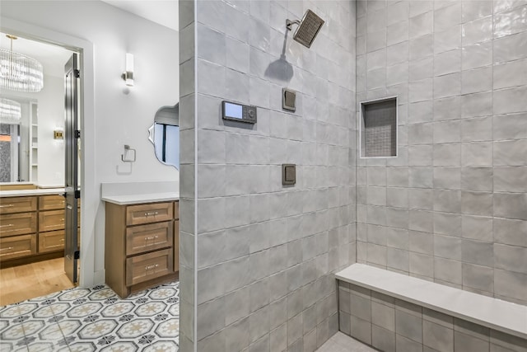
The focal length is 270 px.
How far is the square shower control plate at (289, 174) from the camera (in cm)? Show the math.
Edges: (289, 164), (289, 185)
Real size ≈ 12.3 cm
Size in the image = 185 - 164 = 21 px
Depth = focal length × real size / size in the image = 270 × 12.3 / 21 = 158.1 cm
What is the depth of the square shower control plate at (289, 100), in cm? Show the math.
Edges: (289, 88), (288, 110)
Real size ≈ 12.6 cm
Size in the image = √((289 - 288)² + (110 - 88)²) = 22 px
Depth = focal length × real size / size in the image = 270 × 12.6 / 22 = 154.6 cm
